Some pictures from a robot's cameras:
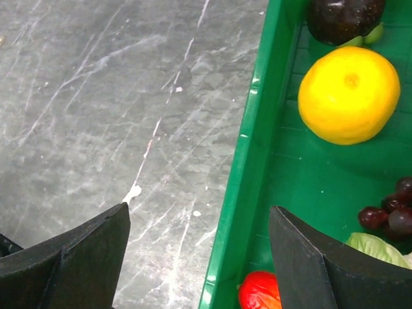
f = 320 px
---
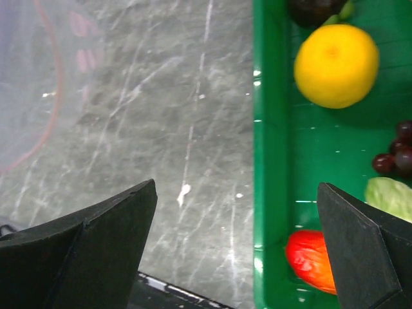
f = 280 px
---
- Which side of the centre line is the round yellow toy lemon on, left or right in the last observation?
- right
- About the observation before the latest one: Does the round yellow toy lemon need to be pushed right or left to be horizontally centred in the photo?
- left
